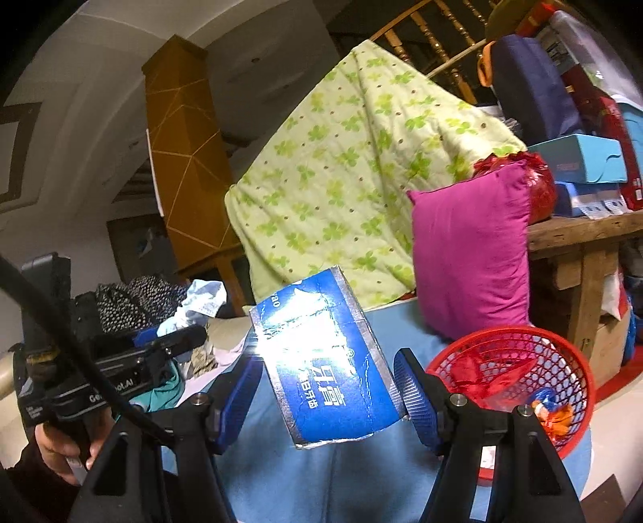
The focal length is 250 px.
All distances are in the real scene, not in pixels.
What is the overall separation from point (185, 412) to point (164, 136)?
1.744 metres

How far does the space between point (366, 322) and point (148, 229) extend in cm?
530.2

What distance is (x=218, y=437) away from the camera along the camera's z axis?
0.208 feet

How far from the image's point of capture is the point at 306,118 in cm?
113.5

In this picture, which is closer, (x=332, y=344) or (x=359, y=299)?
(x=332, y=344)

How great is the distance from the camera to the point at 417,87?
74.5cm

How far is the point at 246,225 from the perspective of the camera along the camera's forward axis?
1287 millimetres

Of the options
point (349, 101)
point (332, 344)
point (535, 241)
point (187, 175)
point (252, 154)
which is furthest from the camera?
point (252, 154)

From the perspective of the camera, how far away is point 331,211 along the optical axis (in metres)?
1.201

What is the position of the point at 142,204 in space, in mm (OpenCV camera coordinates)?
(-3759, -1632, 3860)

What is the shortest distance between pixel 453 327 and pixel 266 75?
3383mm

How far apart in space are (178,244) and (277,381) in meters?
1.512

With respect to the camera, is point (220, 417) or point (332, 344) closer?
point (220, 417)

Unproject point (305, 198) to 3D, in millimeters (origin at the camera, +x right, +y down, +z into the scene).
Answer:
(-104, -440, 1226)

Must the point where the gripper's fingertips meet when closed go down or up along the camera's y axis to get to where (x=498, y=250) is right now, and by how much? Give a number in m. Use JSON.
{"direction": "up", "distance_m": 0.091}

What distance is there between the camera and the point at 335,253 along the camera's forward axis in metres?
1.204

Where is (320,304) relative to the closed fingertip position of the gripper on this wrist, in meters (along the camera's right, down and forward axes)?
(-0.004, -0.026, -0.004)

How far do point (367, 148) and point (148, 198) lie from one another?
192.71 inches

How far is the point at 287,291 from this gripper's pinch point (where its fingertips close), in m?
0.039

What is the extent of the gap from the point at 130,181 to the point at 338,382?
474.5cm

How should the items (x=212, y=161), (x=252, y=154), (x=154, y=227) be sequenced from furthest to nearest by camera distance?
(x=154, y=227) → (x=252, y=154) → (x=212, y=161)

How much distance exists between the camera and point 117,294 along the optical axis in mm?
783

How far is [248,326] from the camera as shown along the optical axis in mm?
1080

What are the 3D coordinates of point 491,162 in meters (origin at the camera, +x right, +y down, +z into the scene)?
(0.370, -0.270, 0.410)

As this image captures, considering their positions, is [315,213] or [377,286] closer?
[377,286]

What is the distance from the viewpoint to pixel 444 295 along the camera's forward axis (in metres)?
0.480

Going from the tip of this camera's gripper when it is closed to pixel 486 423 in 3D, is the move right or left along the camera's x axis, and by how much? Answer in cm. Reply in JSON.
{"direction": "right", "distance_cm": 5.6}
